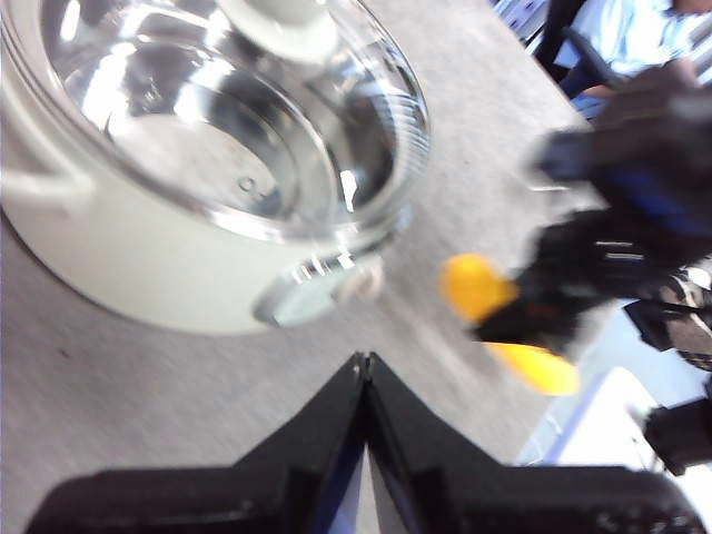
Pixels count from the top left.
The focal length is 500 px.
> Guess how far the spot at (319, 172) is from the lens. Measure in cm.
about 40.1 centimeters
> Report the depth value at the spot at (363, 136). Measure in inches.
about 14.7 inches
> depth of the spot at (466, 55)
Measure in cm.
about 73.8 centimeters
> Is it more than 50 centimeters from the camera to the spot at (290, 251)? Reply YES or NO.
NO
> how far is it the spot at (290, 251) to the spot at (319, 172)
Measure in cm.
about 17.0 centimeters
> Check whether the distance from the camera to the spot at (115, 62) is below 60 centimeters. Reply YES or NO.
YES
